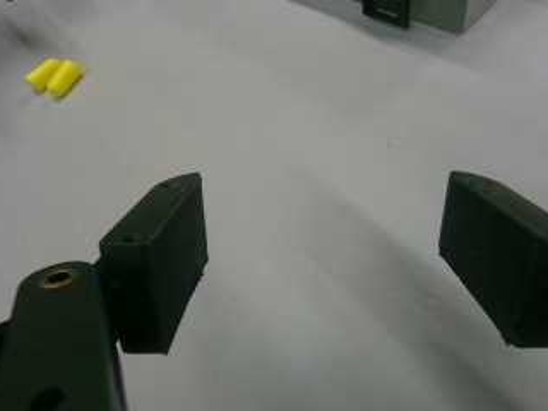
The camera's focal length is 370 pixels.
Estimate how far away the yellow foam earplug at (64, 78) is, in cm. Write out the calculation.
Actual size: about 2.4 cm
Endpoints: (54, 93), (75, 64)
Apparent size = sqrt((75 - 54)^2 + (93 - 64)^2) = 36 px
Distance = focal length * actual size / apparent size = 370 * 2.4 / 36 = 24.7 cm
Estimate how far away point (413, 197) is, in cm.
14.3
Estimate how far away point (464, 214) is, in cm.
9.1
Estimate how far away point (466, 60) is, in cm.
16.8
